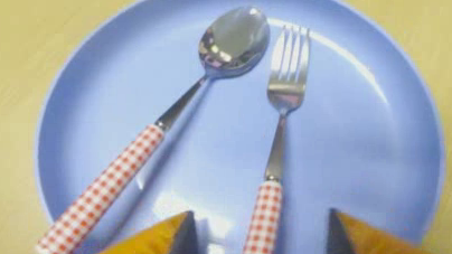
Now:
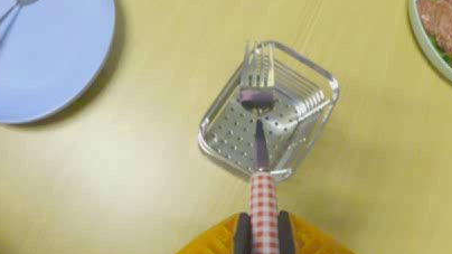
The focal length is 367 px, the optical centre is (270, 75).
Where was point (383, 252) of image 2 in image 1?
out of view
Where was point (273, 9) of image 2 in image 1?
out of view
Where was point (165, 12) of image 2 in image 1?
out of view
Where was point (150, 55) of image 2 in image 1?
out of view
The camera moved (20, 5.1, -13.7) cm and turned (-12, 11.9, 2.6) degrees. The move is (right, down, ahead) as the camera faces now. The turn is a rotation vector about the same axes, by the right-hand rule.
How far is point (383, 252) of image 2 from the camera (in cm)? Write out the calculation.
Same point in image 1: out of view, so can't triangulate
Depth by eye ≈ 33.6 cm
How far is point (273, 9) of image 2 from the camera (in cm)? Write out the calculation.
Same point in image 1: out of view, so can't triangulate
Depth by eye ≈ 40.7 cm
